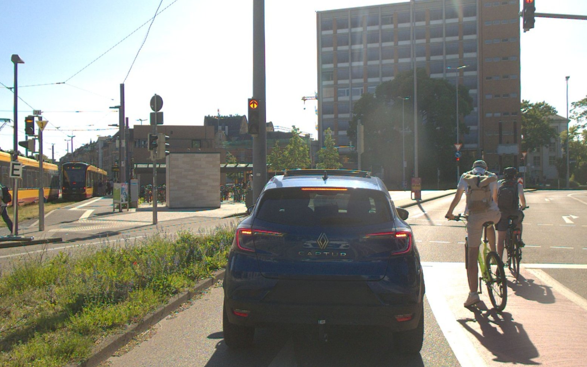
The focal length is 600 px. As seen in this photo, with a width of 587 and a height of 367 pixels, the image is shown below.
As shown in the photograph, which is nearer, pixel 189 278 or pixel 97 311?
pixel 97 311

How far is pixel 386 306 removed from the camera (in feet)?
15.8

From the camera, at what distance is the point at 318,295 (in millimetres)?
5058

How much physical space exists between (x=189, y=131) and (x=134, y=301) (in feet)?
210

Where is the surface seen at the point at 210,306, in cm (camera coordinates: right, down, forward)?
(-99, 140, 721)

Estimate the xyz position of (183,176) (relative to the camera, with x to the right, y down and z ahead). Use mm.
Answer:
(-5851, -326, 32138)

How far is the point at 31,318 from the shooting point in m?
6.04

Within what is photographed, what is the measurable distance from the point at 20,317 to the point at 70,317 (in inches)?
18.3

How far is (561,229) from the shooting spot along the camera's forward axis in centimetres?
1819

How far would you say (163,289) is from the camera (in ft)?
24.0

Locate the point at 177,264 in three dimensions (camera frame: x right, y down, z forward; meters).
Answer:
(-1.76, 1.16, 9.16)

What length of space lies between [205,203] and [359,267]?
91.9 ft

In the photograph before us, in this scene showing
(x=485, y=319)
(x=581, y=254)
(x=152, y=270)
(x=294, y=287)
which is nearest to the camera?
(x=294, y=287)

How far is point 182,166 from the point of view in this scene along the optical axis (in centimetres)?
3210

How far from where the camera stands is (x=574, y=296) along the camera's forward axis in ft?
26.9

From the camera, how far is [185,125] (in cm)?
6962

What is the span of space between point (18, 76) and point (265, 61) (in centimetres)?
678

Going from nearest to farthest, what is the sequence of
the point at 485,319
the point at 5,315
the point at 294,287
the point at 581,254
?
the point at 294,287 → the point at 5,315 → the point at 485,319 → the point at 581,254

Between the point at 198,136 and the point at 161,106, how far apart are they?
1894 inches

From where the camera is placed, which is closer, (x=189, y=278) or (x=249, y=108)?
(x=189, y=278)

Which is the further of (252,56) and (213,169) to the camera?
(213,169)

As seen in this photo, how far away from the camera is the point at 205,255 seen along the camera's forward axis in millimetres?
10163

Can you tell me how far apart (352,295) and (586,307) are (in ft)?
13.1
